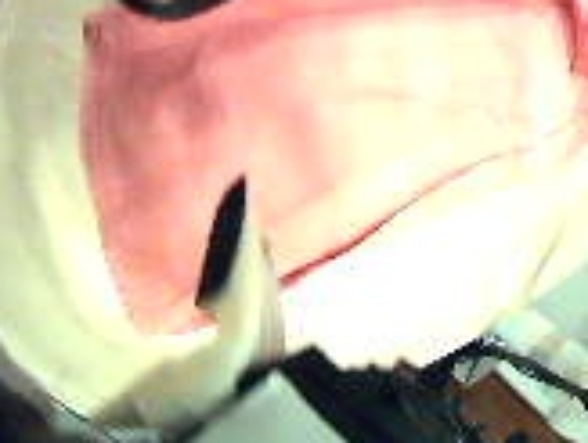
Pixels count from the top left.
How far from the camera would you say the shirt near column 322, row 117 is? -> 15.0 centimetres or so.
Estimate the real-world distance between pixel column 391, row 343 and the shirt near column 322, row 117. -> Roughly 29.1 centimetres in a straight line.
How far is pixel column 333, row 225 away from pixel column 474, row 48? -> Around 16.6 centimetres.
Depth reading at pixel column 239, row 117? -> Estimated at 13.9 centimetres.
